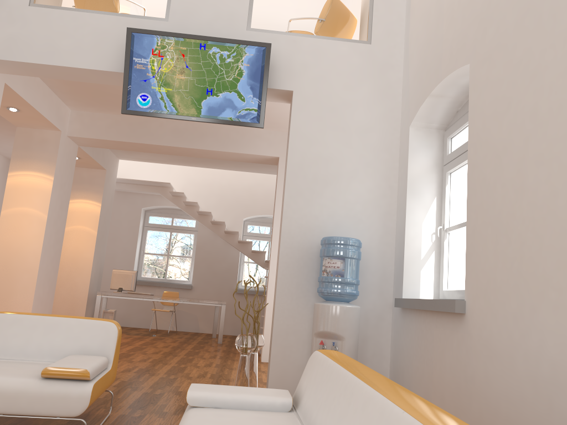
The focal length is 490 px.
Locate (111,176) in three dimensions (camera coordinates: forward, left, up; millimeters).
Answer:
(9552, 3355, 695)

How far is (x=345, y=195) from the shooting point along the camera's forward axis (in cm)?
485

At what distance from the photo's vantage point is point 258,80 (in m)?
4.80

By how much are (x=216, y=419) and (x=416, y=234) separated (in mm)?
2868

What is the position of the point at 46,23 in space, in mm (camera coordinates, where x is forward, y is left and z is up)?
(4930, 2377, 1899)

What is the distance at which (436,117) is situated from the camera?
178 inches

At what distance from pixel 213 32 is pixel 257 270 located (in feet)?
28.8

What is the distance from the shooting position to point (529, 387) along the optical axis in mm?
2332

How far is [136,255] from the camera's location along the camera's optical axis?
1097cm

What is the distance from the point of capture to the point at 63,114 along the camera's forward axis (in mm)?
7045

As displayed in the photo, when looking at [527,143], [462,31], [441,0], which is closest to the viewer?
[527,143]

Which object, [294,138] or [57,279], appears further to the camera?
[57,279]

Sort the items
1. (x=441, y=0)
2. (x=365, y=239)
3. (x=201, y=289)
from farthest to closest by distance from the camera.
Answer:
(x=201, y=289) > (x=365, y=239) > (x=441, y=0)

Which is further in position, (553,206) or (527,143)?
(527,143)

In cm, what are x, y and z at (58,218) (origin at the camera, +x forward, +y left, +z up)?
(724, 331, -9)

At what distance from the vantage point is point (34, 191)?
271 inches

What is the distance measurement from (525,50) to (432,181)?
2032 mm

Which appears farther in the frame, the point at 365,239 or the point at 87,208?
the point at 87,208

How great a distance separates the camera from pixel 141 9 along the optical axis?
16.5 ft

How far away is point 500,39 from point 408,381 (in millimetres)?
2680

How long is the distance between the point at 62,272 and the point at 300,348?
599cm

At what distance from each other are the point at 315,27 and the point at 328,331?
3.10 metres

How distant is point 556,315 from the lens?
2.18m
